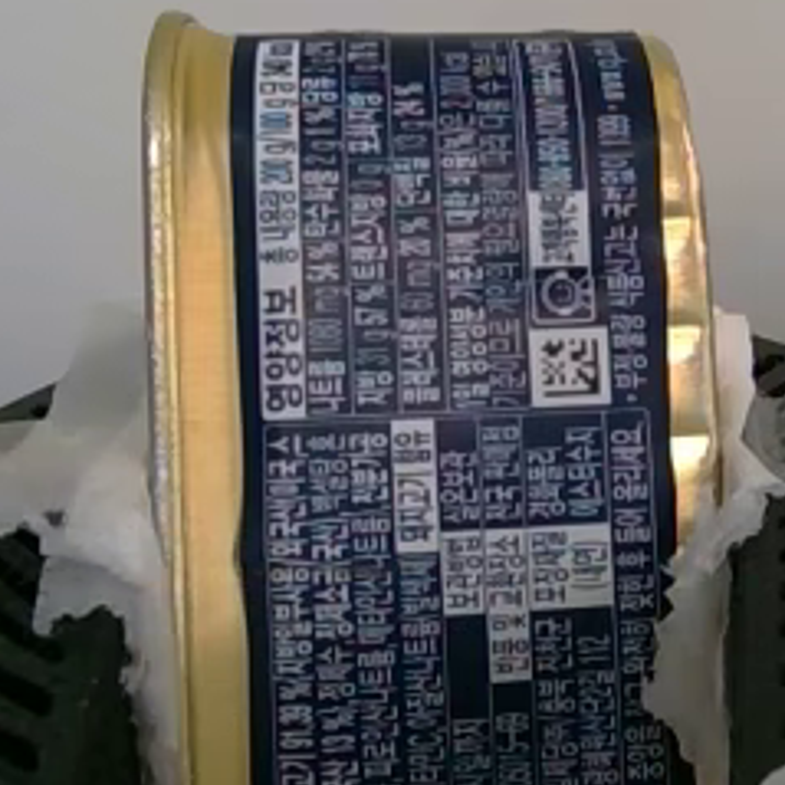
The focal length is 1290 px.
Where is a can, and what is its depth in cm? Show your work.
Location: (428, 254)
Endpoints: (163, 534), (692, 521)
Span in pixels = sqrt((692 - 163)^2 + (534 - 521)^2) = 529 px
True span: about 4.1 cm
Depth = focal length * true span / span in pixels = 1290 * 4.1 / 529 = 10.0 cm
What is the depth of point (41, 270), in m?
0.327
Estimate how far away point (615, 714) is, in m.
0.100
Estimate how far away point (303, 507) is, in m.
0.098
